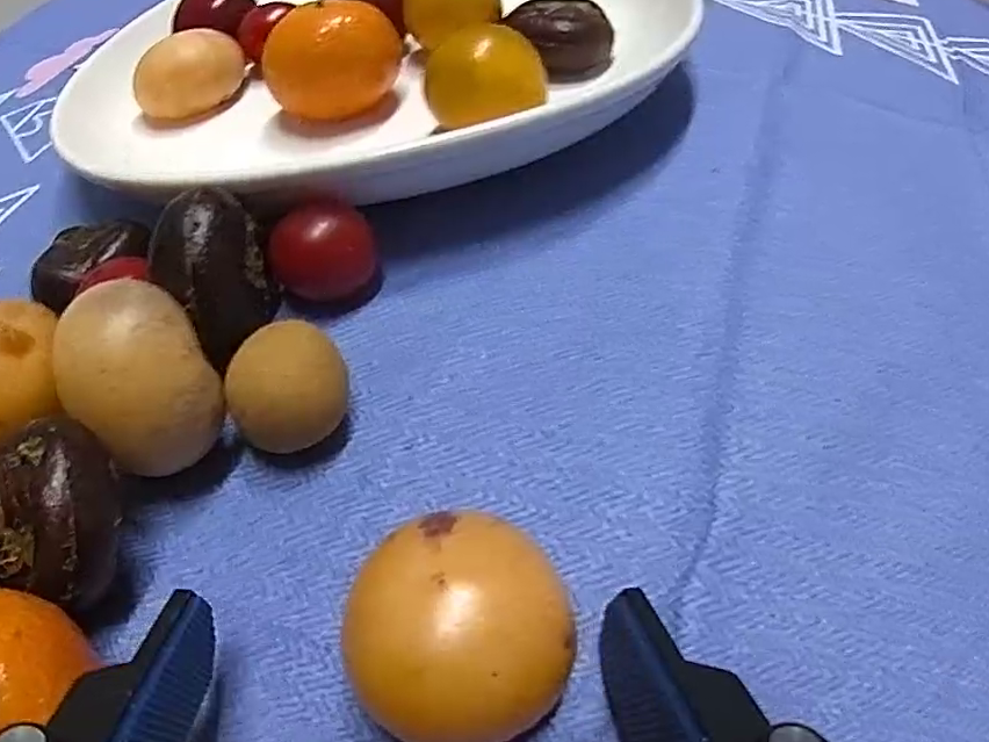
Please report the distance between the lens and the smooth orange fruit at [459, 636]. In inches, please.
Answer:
4.0 in
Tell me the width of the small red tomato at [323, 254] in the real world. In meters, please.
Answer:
0.027 m
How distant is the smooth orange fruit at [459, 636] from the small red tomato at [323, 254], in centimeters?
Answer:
10.7 cm
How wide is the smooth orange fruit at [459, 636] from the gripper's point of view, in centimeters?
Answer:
3.7 cm
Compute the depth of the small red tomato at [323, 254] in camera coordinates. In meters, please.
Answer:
0.173 m
